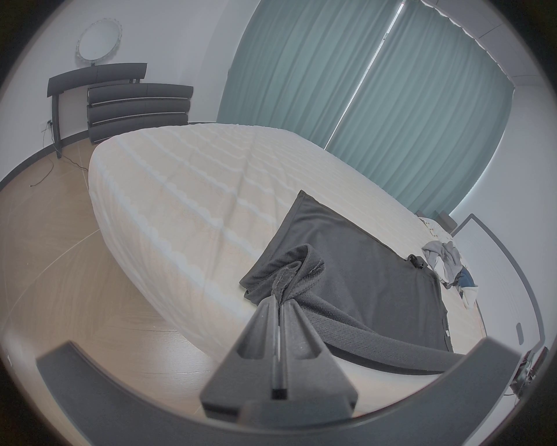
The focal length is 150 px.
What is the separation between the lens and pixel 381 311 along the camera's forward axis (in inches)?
7.95

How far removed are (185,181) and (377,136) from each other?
1761mm

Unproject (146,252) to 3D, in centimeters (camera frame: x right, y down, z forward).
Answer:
(-17.3, 3.8, 15.8)

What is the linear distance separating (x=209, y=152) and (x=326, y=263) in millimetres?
388

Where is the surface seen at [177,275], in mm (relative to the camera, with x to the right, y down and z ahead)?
(-119, 62, 154)

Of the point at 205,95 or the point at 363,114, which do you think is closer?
the point at 363,114

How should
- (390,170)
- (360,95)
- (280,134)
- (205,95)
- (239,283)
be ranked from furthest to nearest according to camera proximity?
(205,95) > (390,170) > (360,95) > (280,134) > (239,283)

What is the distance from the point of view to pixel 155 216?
0.586 feet

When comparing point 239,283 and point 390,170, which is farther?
point 390,170

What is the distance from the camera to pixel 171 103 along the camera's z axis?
1208mm

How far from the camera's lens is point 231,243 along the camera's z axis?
20.2 centimetres

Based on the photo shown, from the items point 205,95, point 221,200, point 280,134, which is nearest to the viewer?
point 221,200

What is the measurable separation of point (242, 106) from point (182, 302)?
2.315 metres

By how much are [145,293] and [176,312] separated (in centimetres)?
9.6

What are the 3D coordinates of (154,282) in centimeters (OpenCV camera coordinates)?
(-17.3, 8.4, 16.8)

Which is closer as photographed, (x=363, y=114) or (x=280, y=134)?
(x=280, y=134)

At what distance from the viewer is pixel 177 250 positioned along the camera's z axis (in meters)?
0.165

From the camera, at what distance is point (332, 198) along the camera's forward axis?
45.7cm

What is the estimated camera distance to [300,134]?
1596mm

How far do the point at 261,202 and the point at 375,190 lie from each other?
1.001 m

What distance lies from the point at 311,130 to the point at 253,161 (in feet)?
4.795

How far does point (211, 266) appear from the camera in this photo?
16.9 centimetres

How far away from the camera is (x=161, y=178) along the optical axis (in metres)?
0.229
